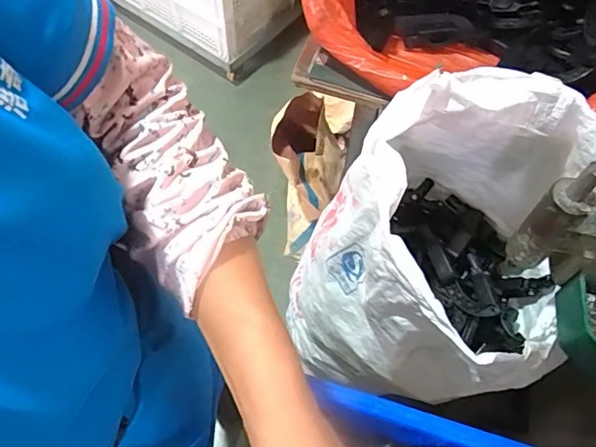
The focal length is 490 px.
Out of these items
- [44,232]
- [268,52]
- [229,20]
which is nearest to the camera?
[44,232]

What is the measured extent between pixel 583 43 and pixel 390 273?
425mm

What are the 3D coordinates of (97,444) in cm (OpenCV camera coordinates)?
(-10.7, 11.8, 26.9)

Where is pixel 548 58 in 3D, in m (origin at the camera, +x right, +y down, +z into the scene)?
(0.337, -0.222, 0.655)

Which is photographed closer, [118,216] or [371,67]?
[118,216]

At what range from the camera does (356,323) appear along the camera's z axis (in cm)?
68.4

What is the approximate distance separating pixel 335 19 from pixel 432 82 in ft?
0.575

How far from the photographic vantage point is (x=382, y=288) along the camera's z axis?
50.7 centimetres

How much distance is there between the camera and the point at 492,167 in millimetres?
722

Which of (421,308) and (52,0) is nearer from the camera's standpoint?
(52,0)

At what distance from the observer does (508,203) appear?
0.786m

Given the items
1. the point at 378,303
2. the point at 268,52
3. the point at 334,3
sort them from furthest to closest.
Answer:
1. the point at 268,52
2. the point at 334,3
3. the point at 378,303

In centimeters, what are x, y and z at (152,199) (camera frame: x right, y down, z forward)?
(-8.4, -1.4, 29.0)

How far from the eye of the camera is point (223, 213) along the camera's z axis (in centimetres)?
28.5

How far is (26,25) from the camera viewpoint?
0.227m

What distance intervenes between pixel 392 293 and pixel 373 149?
6.82 inches

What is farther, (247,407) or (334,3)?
(334,3)

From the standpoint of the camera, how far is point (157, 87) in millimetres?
299

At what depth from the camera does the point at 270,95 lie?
174.6 cm

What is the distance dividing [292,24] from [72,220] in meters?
1.461

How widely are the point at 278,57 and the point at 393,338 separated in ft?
4.313

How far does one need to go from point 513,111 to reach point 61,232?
52.5 cm

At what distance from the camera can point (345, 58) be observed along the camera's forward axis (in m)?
0.684
